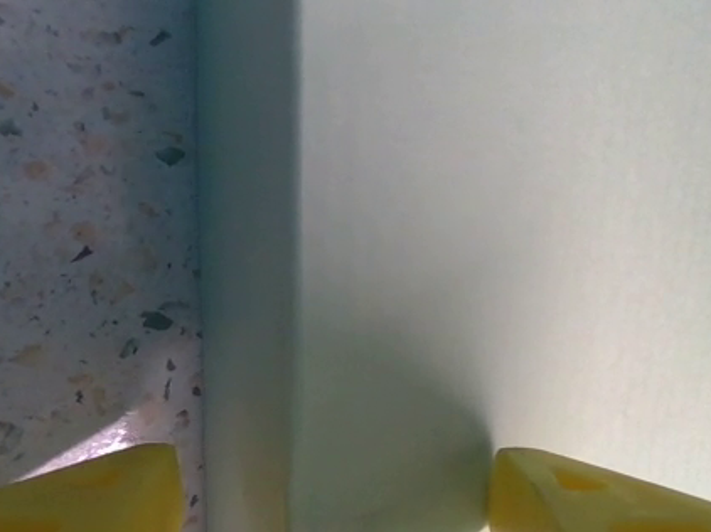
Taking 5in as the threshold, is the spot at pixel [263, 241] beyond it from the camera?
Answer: no
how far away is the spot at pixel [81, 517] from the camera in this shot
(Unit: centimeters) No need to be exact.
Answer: approx. 7cm
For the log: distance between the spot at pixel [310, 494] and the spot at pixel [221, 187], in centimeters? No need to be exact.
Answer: approx. 4cm
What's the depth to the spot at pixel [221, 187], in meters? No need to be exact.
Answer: approx. 0.09m
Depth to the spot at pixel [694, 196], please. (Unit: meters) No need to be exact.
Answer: approx. 0.11m
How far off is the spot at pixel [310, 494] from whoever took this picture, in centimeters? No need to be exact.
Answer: approx. 8cm
